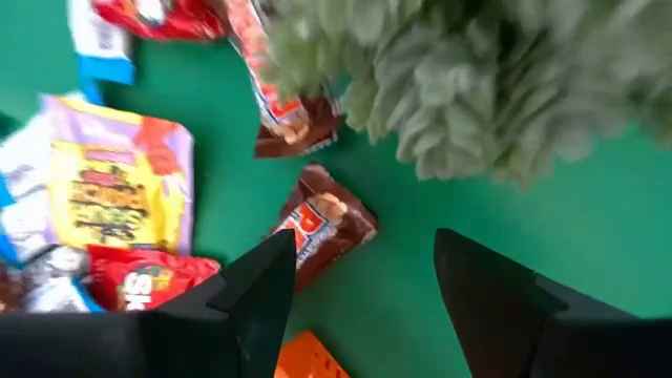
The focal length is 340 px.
To fit around the yellow Sour Patch packet, the fingers should spread 7.4 centimetres.
Looking through the camera, the yellow Sour Patch packet is about 17.1 centimetres away.
